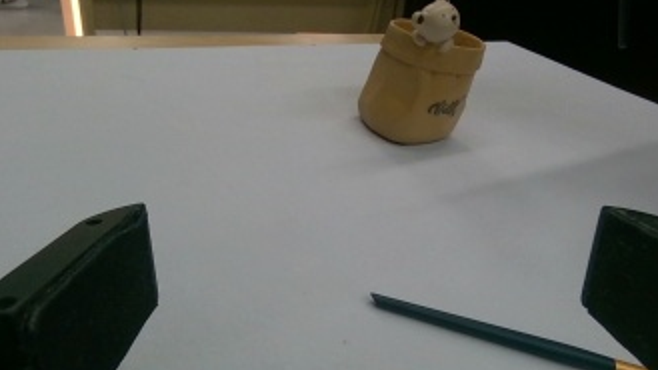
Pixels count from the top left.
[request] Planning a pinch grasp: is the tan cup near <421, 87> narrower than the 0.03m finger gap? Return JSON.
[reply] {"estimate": false}
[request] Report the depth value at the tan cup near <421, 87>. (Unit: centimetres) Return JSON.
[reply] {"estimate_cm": 30.7}
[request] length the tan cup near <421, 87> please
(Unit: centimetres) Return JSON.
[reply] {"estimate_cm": 10.0}
